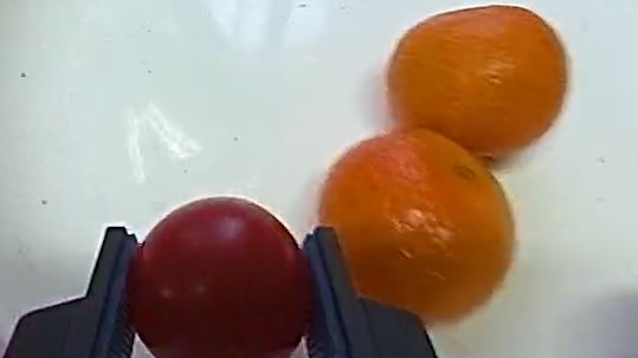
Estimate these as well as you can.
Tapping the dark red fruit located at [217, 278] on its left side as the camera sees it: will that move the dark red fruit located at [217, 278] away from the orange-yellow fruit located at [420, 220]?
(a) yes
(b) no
(b)
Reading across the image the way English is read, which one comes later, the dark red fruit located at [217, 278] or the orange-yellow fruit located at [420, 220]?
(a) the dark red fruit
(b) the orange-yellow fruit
(b)
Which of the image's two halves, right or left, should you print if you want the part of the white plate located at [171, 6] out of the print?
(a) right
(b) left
(a)
